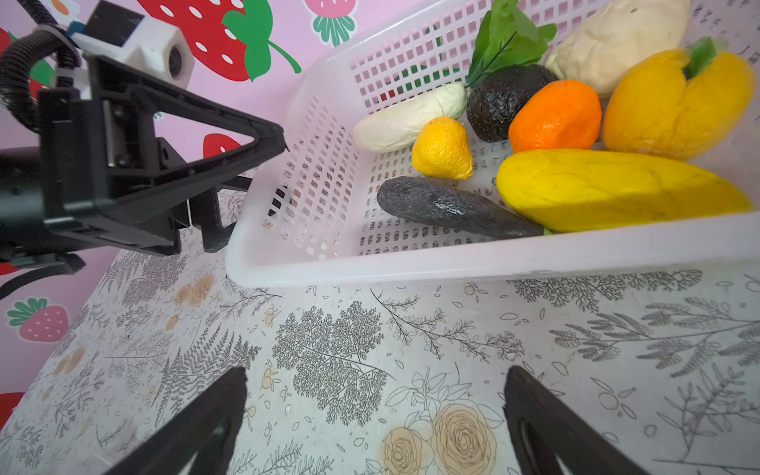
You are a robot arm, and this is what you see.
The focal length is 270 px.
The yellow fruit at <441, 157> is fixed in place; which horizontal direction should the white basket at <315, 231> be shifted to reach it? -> right
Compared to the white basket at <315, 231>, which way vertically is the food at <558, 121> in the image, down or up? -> up
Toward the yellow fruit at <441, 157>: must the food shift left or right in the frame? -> left
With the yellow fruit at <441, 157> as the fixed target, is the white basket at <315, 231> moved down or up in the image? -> up
